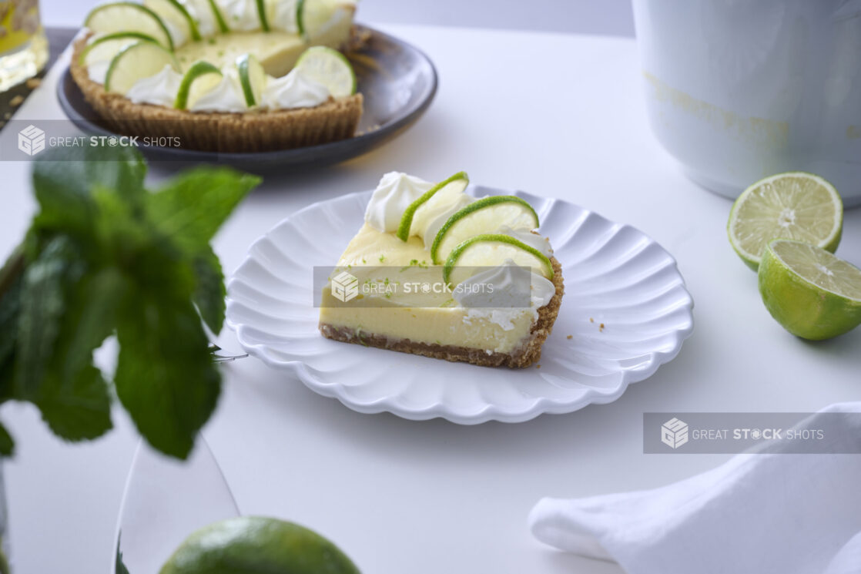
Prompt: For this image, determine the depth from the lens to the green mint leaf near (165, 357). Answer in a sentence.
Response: Its depth is about 34 cm.

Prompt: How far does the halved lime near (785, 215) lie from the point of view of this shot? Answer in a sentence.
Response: The halved lime near (785, 215) sits about 62 cm away.

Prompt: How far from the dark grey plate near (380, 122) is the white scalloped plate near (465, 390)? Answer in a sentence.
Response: That's roughly 28 cm.

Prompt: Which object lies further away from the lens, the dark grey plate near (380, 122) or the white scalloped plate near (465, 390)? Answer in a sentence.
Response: The dark grey plate is further away.

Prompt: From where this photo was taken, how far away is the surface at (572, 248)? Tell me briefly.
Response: Maybe 63 cm.

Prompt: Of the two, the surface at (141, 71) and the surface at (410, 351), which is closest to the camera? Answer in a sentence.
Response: The surface at (410, 351) sits closer.

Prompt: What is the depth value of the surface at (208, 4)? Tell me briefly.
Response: Close to 85 cm.

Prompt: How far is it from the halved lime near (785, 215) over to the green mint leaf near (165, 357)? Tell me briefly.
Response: Just about 38 cm.

